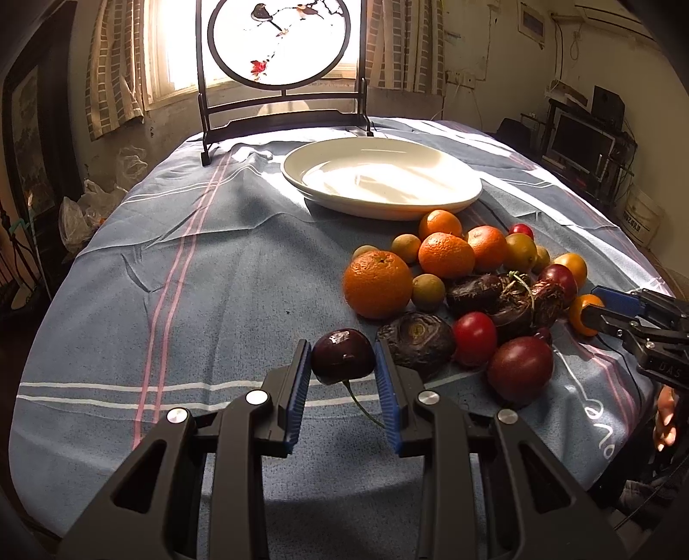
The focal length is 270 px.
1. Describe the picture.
A gripper holds a dark, shiny cherry-like fruit by a pile of assorted fruit on a table with a blue cloth, with a white plate and a framed round bird-and-flower screen behind.
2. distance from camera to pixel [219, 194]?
30.7 cm
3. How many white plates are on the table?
One plate
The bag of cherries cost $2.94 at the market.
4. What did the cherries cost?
The bag of cherries cost $2.94.
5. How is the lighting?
Bright sunlight comes from the window behind, leaving the window overexposed and parts of the room in shadow.
